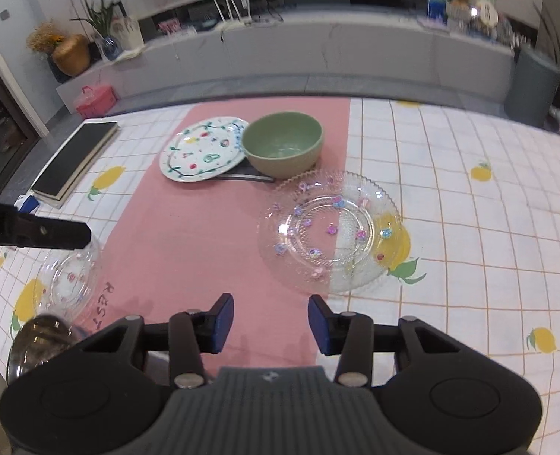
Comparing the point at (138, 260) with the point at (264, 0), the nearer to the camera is the point at (138, 260).
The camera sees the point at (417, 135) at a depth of 35 cm.
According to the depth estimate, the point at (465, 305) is 22 cm from the camera.
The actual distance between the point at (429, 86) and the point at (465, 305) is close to 132 cm.
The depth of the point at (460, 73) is 100 cm.
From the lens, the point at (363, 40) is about 104 cm away.
